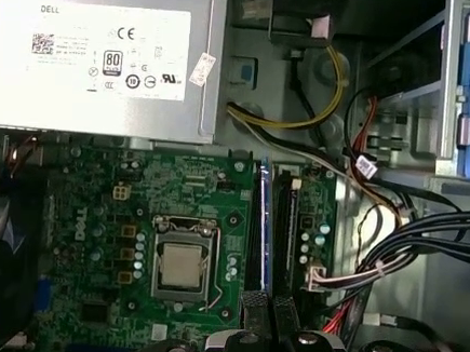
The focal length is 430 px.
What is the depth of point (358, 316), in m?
0.283
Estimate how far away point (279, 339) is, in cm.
12.3
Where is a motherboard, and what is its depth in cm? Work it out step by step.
Location: (143, 261)
Endpoints: (45, 248), (245, 265)
Size in pixels = √((245 - 45)² + (265 - 248)²) = 201 px
Physical size ≈ 15.9 cm
Depth = focal length × physical size / size in pixels = 430 × 15.9 / 201 = 34.0 cm
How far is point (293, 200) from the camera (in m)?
0.332
